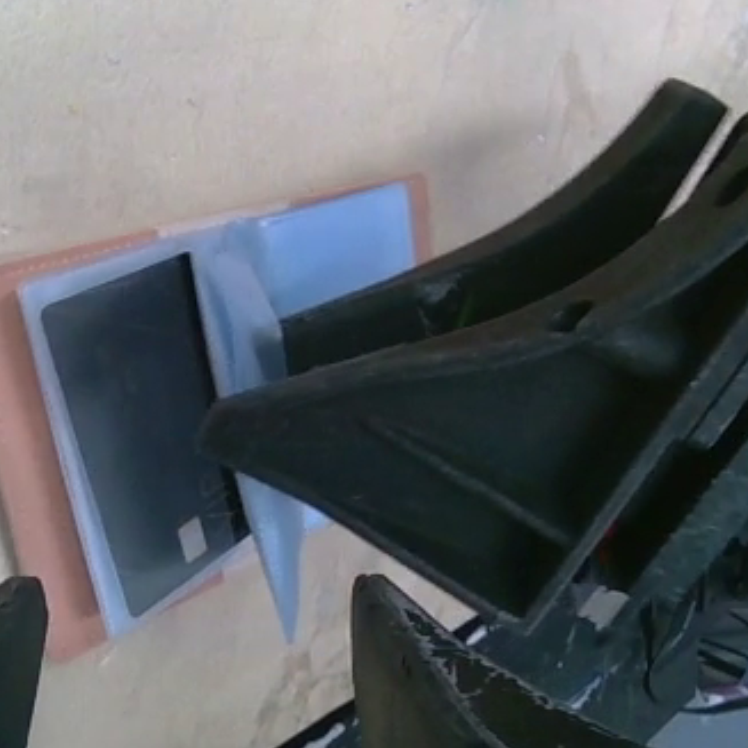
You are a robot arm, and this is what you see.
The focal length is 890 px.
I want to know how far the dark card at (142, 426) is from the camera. It's about 23.8 centimetres away.
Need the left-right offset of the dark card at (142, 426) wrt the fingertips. Maybe 1.8 centimetres left.
